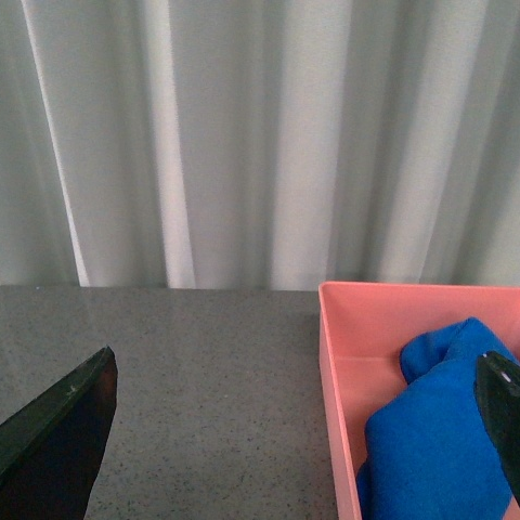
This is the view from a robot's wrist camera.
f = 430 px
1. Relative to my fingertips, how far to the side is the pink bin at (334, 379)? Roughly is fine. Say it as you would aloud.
right by fifty-nine millimetres
